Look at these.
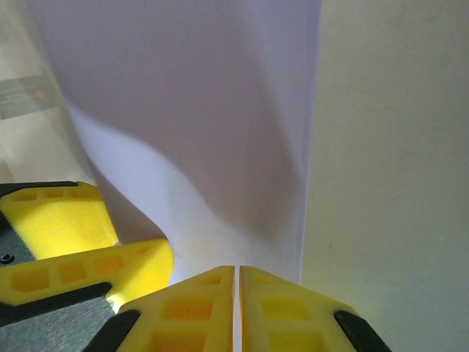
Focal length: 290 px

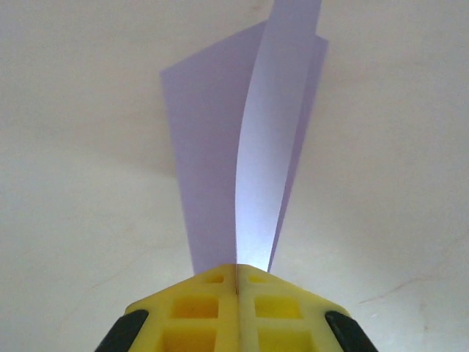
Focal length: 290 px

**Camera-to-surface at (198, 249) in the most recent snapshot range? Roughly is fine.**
17 cm

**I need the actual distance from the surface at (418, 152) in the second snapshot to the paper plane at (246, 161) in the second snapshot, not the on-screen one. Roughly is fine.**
9 cm

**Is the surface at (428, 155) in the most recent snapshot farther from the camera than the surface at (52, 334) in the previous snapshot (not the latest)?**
Yep

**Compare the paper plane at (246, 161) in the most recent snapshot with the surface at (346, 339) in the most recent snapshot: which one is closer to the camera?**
The surface at (346, 339) in the most recent snapshot

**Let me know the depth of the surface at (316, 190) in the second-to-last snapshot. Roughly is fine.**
7 cm

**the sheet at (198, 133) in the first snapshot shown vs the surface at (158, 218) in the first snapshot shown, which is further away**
The surface at (158, 218) in the first snapshot shown

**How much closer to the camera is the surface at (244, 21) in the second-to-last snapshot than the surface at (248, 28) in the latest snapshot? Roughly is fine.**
8 cm

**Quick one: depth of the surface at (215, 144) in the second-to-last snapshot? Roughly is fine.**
8 cm

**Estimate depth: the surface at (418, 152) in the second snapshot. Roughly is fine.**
15 cm

